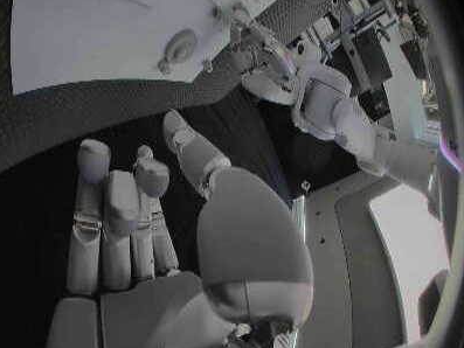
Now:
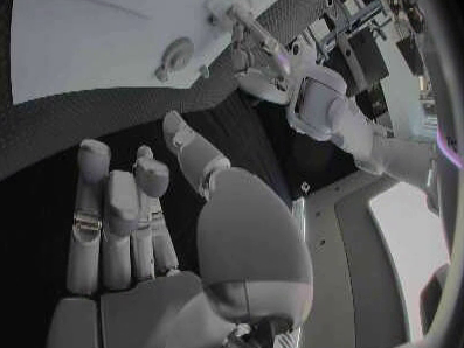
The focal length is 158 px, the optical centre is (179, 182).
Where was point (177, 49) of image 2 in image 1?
[180, 41]
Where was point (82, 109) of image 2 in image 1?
[83, 100]
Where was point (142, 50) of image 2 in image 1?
[144, 42]
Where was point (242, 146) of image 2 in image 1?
[243, 143]
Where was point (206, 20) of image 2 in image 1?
[210, 13]
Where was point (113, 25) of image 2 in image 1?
[116, 14]
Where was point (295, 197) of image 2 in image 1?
[295, 196]
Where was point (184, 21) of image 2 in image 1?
[188, 13]
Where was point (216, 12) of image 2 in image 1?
[221, 5]
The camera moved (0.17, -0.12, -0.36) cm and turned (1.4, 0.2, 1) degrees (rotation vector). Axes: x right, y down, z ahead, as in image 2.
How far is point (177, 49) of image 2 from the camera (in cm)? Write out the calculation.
Match in image 1: (180, 41)
Lens distortion: too large to triangulate
Depth by eye ≈ 20.6 cm
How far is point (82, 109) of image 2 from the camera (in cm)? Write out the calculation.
Match in image 1: (83, 100)
Lens distortion: too large to triangulate
Depth by eye ≈ 20.1 cm
